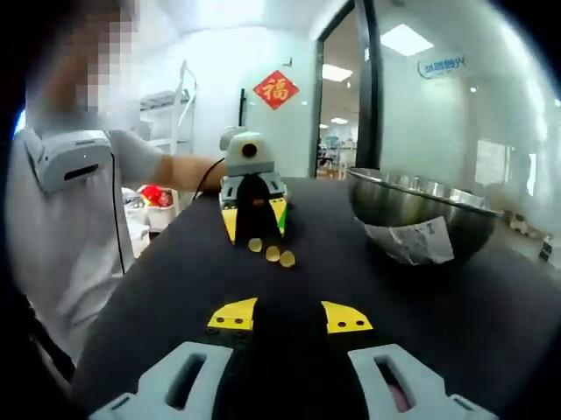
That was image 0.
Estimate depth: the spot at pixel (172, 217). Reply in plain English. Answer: I'd say 153.3 centimetres.
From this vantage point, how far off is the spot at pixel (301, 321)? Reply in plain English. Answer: The camera is 10.2 centimetres from the spot at pixel (301, 321).
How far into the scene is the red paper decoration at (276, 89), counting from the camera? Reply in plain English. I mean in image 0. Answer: Maybe 155.7 centimetres.
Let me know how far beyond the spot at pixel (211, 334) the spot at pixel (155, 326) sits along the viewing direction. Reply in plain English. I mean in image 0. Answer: 2.6 centimetres.
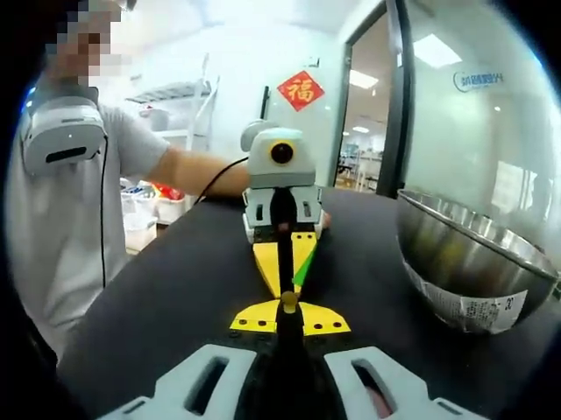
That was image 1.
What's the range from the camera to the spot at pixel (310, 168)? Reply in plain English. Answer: I'd estimate 20.4 centimetres.
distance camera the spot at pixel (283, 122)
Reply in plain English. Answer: Its depth is about 164.1 centimetres.
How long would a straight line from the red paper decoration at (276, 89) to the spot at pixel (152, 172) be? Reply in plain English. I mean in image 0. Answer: Close to 168.7 centimetres.
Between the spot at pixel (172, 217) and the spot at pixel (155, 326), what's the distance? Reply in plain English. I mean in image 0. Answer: My estimate is 176.9 centimetres.
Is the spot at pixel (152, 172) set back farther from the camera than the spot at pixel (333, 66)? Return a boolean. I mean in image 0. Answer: false
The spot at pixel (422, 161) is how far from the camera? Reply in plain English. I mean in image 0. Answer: Estimated at 55.1 centimetres.
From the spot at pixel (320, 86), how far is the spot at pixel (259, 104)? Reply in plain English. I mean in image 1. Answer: Just about 63.5 centimetres.
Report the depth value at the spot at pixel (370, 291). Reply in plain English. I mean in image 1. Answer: Maybe 14.6 centimetres.
